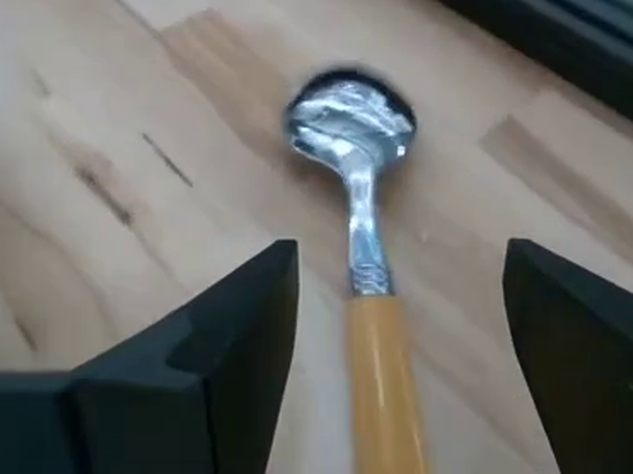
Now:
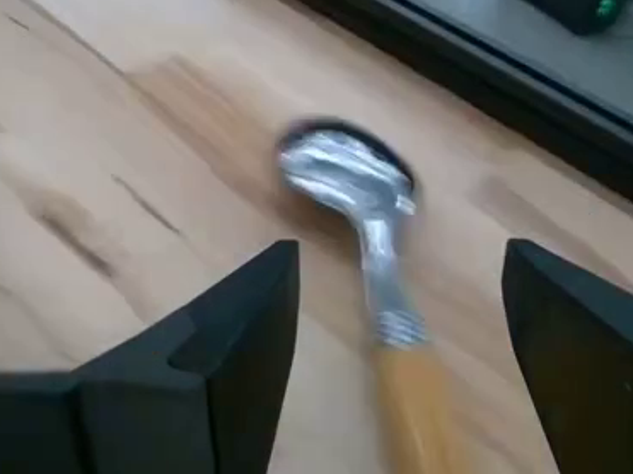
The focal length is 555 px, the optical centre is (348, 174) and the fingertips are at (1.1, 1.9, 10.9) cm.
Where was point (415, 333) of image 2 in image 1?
[390, 286]
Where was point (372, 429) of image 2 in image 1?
[344, 374]
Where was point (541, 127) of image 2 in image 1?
[572, 61]
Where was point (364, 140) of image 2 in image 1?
[375, 87]
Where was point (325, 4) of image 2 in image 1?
out of view
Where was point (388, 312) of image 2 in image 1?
[368, 265]
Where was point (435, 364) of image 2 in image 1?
[404, 311]
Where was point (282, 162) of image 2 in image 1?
[292, 114]
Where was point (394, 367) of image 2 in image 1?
[366, 316]
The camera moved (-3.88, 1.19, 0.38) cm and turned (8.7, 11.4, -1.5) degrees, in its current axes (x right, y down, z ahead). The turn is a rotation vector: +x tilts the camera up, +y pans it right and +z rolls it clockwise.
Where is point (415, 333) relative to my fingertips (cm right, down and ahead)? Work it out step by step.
In image 1: (390, 286)
Lens distortion: small
With the camera's turn undone = (390, 286) rotated by (-8.7, -11.4, 1.5) degrees = (274, 378)
Disparity in x = 274 - 415 = -141 px
Pixels from centre = 274 - 348 = -74 px
Depth = (focal length · move right - pixels from centre · move ahead) / disparity = (555 · (-3.88) - (-74) · 0.38) / (-141) = (-2153.4 - (-28.12)) / (-141) = -2125.28 / (-141) = 15.1 cm
Right of the camera = (x - centre x) · depth / focal length = (415 - 348) · 15.1 / 555 = 1.8 cm
Down from the camera = (y - centre y) · depth / focal length = (333 - 174) · 15.1 / 555 = 4.3 cm
Offset = (right, down, depth) - fingertips = (1.8, 4.3, 15.1) - (1.1, 1.9, 10.9) = (0.7, 2.4, 4.2) cm
Between the fingers? no
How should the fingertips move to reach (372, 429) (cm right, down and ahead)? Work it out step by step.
In image 1: (344, 374)
Lens distortion: small
With the camera's turn undone = (344, 374) rotated by (-8.7, -11.4, 1.5) degrees = (220, 480)
Disparity in x = 220 - 372 = -152 px
Pixels from centre = 220 - 348 = -128 px
Depth = (focal length · move right - pixels from centre · move ahead) / disparity = (555 · (-3.88) - (-128) · 0.38) / (-152) = (-2153.4 - (-48.64)) / (-152) = -2104.76 / (-152) = 13.8 cm
Right of the camera = (x - centre x) · depth / focal length = (372 - 348) · 13.8 / 555 = 0.6 cm
Down from the camera = (y - centre y) · depth / focal length = (429 - 174) · 13.8 / 555 = 6.3 cm
Offset = (right, down, depth) - fingertips = (0.6, 6.3, 13.8) - (1.1, 1.9, 10.9) = (-0.5, 4.4, 2.9) cm
Between the fingers? no
